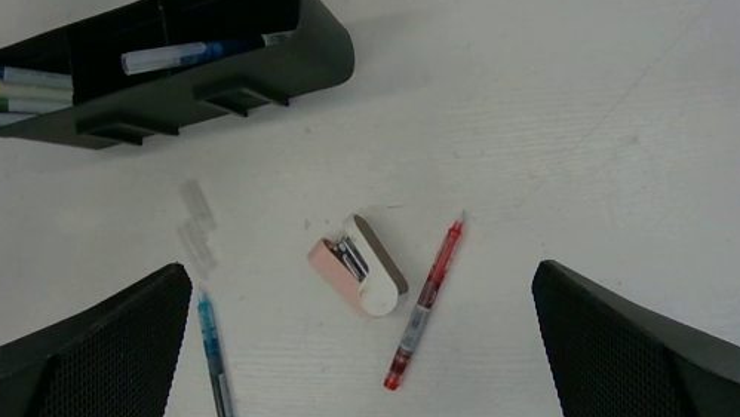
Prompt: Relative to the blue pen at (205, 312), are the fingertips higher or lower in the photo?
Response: higher

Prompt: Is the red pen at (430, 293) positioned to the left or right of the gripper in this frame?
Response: right

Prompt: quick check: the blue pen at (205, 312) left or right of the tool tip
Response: left

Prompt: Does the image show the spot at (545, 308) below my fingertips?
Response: yes

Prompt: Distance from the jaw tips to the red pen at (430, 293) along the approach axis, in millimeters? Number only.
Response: 105

